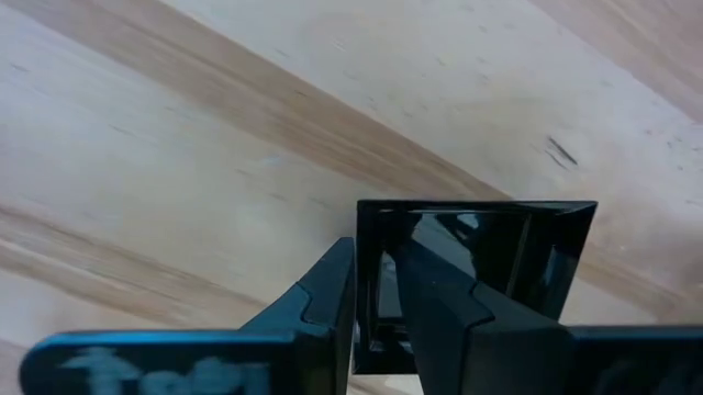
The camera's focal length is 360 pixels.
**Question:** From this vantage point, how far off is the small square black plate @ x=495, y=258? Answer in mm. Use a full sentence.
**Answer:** Measured from the camera, the small square black plate @ x=495, y=258 is 111 mm away.

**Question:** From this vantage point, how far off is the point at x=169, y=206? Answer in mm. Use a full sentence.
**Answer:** Measured from the camera, the point at x=169, y=206 is 109 mm away.

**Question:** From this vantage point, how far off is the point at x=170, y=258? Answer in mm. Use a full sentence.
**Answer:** Measured from the camera, the point at x=170, y=258 is 117 mm away.

